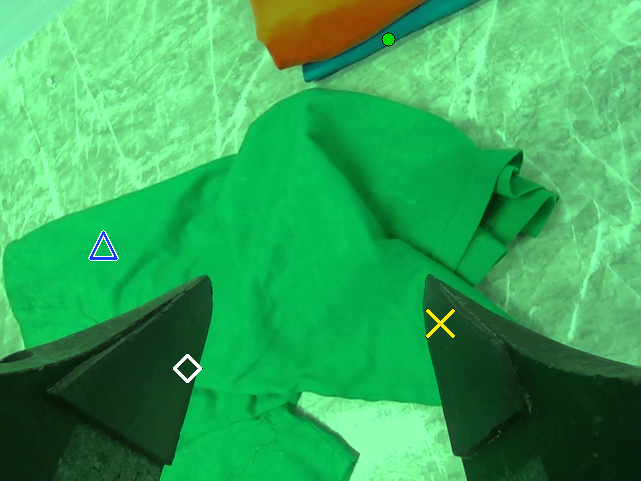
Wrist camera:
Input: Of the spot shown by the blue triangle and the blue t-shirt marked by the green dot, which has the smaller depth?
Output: The blue t-shirt marked by the green dot.
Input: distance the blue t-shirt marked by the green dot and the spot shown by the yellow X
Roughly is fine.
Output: 28 centimetres.
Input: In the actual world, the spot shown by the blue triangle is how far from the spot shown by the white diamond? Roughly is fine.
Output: 36 centimetres.
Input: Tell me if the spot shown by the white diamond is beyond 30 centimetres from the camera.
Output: No.
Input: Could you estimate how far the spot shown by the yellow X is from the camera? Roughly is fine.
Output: 12 centimetres.
